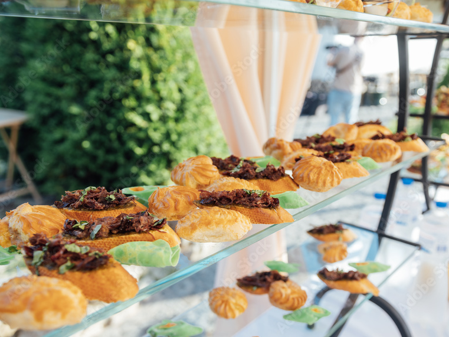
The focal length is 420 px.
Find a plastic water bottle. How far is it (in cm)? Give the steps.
Position in the image: (433, 267)
Endpoints: (425, 324), (442, 202)
Span in the image = sqrt((442 - 425)^2 + (324 - 202)^2) = 123 px
True span: about 30.7 cm
Depth = focal length * true span / span in the image = 420 * 30.7 / 123 = 104.8 cm
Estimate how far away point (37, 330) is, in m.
0.41
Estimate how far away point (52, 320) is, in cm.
41.1
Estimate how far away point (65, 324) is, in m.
0.42
